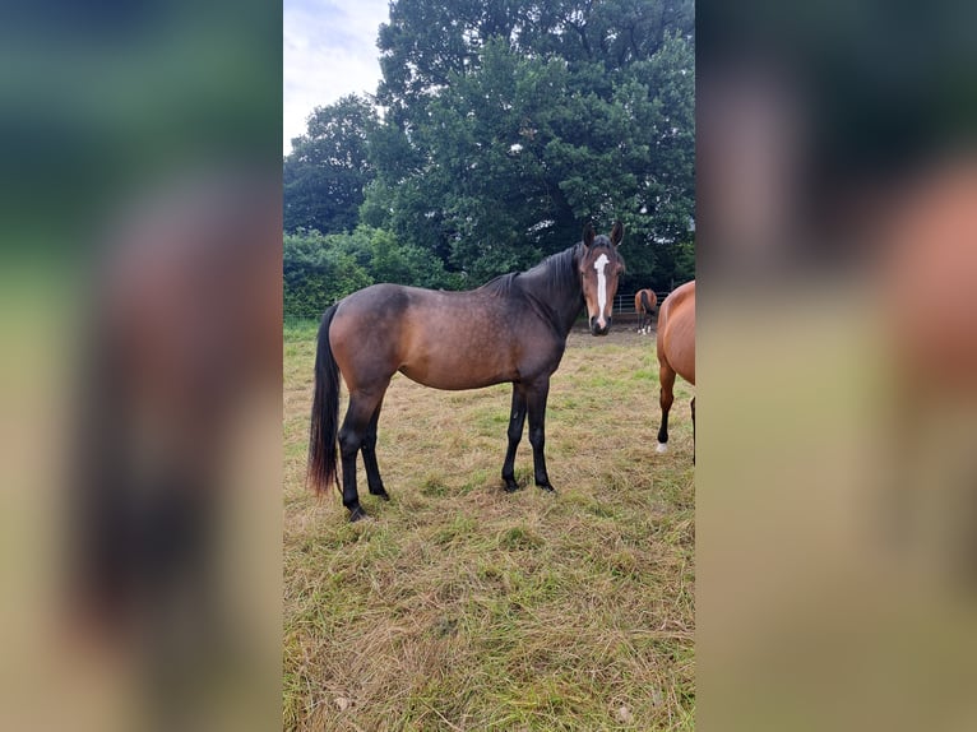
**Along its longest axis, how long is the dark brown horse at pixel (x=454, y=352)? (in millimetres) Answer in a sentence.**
In real life, the dark brown horse at pixel (x=454, y=352) is about 2220 millimetres long.

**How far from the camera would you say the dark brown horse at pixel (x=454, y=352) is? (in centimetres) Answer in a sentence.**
The camera sees the dark brown horse at pixel (x=454, y=352) at a depth of 326.4 centimetres.

